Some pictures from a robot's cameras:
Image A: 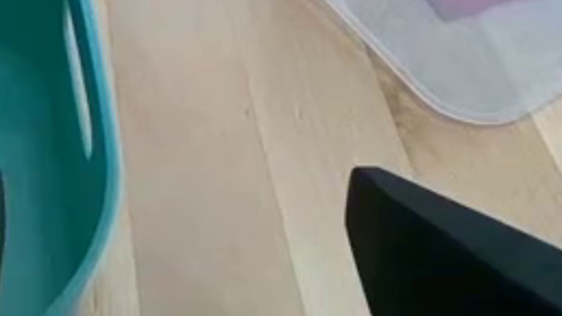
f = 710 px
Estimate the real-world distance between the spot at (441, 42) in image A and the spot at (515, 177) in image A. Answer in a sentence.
The spot at (441, 42) in image A and the spot at (515, 177) in image A sit about 5cm from each other.
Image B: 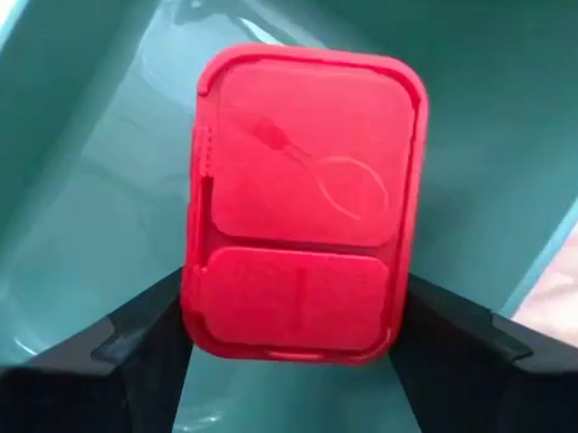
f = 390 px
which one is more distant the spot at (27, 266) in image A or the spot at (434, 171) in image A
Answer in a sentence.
Of the pair the spot at (27, 266) in image A and the spot at (434, 171) in image A, the one farther out is the spot at (434, 171) in image A.
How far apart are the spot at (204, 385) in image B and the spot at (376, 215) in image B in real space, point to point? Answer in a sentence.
The segment joining the spot at (204, 385) in image B and the spot at (376, 215) in image B has a length of 13cm.
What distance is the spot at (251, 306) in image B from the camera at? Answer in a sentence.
In camera coordinates, the spot at (251, 306) in image B has a depth of 8cm.
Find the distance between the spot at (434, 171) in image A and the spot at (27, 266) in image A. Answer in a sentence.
The spot at (434, 171) in image A and the spot at (27, 266) in image A sit about 14cm from each other.
